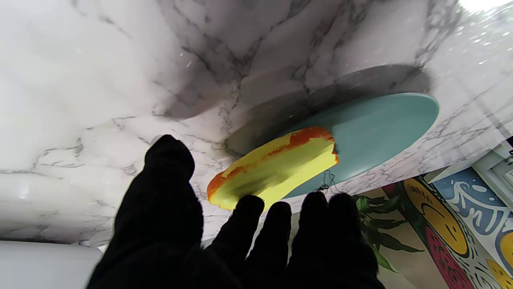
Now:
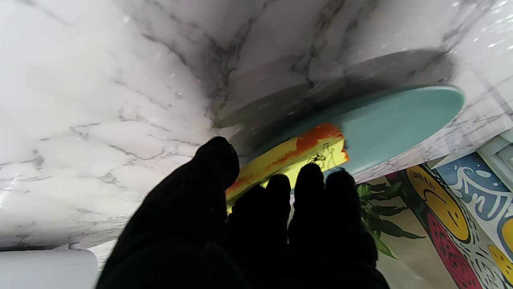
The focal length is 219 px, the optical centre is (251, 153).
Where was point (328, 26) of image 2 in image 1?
[319, 44]
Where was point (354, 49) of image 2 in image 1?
[342, 62]
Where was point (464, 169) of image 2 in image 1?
[460, 184]
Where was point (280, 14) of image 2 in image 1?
[283, 34]
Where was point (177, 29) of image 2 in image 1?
[207, 43]
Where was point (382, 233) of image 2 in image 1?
[381, 246]
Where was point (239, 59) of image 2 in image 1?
[250, 68]
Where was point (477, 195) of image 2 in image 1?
[474, 209]
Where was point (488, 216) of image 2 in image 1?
[486, 230]
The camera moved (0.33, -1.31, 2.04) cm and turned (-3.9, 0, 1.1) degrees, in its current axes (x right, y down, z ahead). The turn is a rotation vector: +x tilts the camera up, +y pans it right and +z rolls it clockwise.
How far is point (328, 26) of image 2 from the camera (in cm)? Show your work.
In image 1: (319, 44)
Lens distortion: small
Without the rotation = (319, 44) rotated by (3.9, 0, -1.1) degrees = (319, 23)
Parallax in x = 319 − 328 = -9 px, too small to triangulate
Depth by eye ≈ 8.3 cm
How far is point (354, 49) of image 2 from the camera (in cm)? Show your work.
In image 1: (342, 62)
Lens distortion: small
Without the rotation = (342, 62) rotated by (3.9, 0, -1.1) degrees = (343, 42)
Parallax in x = 343 − 354 = -11 px
Pixels from centre = 343 − 251 = 92 px
Depth = (focal length × move right − pixels from centre × move ahead) ÷ parallax = (219 × 0.33 − 92 × 2.04) ÷ (-11) = (72.27 − 187.68) ÷ (-11) = -115.41 ÷ (-11) = 10.5 cm
